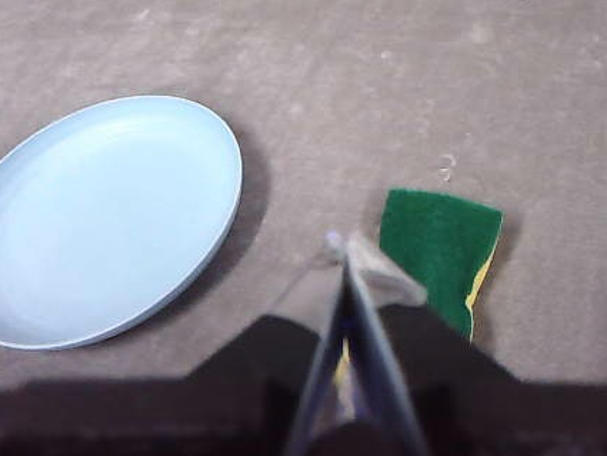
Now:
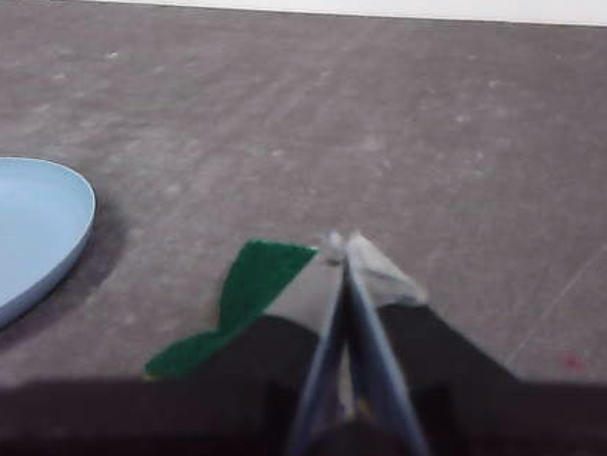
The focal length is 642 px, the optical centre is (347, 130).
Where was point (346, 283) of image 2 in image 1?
on the gripper
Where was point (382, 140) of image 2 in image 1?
[489, 28]
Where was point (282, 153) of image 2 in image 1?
[390, 54]
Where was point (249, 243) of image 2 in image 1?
[392, 190]
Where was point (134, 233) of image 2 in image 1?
[275, 164]
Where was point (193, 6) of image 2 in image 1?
out of view
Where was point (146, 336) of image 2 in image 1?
hidden
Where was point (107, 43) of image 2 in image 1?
out of view
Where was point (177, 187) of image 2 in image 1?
[300, 107]
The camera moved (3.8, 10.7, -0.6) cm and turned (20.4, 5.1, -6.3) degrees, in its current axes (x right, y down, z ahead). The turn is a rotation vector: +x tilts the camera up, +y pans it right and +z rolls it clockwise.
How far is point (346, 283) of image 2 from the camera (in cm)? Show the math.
Same point in image 1: it moves with the camera, so can't triangulate
Estimated depth ≈ 11.2 cm
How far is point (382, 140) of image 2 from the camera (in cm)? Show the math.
Same point in image 1: (489, 28)
Lens distortion: small
Without the rotation = (489, 28) rotated by (-20.4, -5.1, 6.3) degrees = (428, 272)
Shift in y = 272 - 140 = 132 px
Pixels from centre = 272 - 130 = 142 px
Depth = (focal length × move down - pixels from centre × move ahead) / shift = (642 × 10.7 - 142 × (-0.6)) / 132 = (6869.4 - (-85.2)) / 132 = 6954.6 / 132 = 52.7 cm
